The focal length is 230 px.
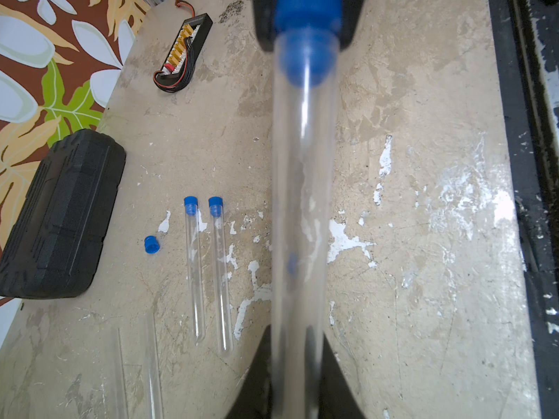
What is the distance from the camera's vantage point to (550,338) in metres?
0.142

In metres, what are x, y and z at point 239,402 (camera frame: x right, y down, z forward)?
(-0.010, 0.045, 0.060)

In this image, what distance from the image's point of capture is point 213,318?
0.256 metres

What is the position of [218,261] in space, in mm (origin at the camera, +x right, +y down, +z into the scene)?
(-68, 55, 271)

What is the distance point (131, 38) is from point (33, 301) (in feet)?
1.989

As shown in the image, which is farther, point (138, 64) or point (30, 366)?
point (138, 64)

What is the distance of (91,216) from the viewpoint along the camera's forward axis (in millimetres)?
376

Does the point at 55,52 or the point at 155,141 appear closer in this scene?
the point at 155,141

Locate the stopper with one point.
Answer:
(307, 36)

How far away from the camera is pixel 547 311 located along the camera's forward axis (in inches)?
5.80

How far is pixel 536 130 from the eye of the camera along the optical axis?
0.587 ft

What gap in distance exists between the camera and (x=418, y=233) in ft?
0.624

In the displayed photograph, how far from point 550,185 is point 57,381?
58.5 centimetres

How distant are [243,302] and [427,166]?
0.215m

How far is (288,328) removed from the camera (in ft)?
0.200

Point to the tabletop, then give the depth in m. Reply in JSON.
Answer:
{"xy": [412, 254], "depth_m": 0.187}

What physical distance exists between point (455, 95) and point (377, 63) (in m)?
0.091

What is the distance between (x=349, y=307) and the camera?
0.198 meters

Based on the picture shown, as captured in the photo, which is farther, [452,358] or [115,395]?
[115,395]
